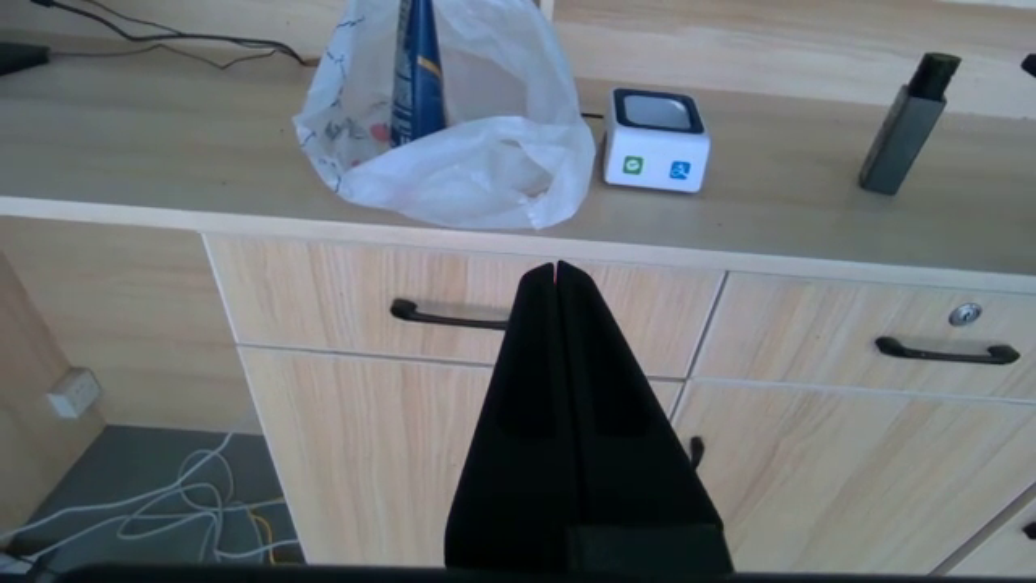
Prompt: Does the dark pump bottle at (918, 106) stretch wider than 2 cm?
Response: Yes

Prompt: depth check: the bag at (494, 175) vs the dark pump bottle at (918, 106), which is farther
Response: The dark pump bottle is deeper.

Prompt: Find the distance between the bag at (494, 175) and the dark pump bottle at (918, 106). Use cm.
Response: My estimate is 45.6 cm.

